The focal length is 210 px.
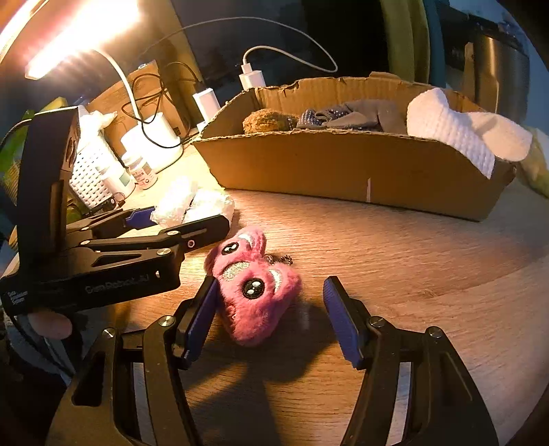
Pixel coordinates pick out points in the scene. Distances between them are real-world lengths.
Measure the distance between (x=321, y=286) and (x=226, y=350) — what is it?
0.243 ft

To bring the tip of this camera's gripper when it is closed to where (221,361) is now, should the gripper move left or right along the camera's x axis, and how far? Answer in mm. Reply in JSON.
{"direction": "left", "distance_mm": 32}

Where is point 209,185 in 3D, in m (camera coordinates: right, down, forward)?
(-0.070, -0.044, 0.232)

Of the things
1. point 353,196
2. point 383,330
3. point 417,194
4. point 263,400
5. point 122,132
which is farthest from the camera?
point 122,132

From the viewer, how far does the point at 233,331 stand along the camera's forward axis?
0.10m

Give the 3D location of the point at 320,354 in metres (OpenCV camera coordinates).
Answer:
(0.028, 0.073, 0.101)

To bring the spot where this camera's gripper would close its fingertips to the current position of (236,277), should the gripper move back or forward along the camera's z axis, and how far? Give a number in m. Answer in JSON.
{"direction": "back", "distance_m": 0.019}

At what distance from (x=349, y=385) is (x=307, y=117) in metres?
0.21

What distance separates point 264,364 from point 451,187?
16.4 cm

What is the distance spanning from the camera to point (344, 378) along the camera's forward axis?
0.09 metres

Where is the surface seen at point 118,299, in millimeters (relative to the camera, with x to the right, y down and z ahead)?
(-76, 37, 80)

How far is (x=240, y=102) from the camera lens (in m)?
0.22

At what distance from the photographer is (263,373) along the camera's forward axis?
0.333ft

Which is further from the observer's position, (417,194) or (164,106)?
(164,106)

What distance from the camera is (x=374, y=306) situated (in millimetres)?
109

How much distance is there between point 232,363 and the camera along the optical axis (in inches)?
4.28

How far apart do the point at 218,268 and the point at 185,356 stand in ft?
0.20

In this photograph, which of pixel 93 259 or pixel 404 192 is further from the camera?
pixel 404 192

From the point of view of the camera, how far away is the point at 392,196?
0.447ft

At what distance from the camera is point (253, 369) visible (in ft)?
0.34

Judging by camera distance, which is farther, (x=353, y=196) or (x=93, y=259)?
(x=353, y=196)

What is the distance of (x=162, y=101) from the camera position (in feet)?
0.98

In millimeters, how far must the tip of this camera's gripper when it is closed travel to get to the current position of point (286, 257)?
26

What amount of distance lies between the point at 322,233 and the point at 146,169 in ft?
0.85

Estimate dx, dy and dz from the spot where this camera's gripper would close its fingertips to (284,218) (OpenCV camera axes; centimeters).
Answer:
(1.0, -4.2, 4.2)

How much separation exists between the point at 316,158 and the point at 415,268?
0.327 ft

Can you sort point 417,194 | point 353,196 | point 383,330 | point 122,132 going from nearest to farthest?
point 383,330, point 417,194, point 353,196, point 122,132
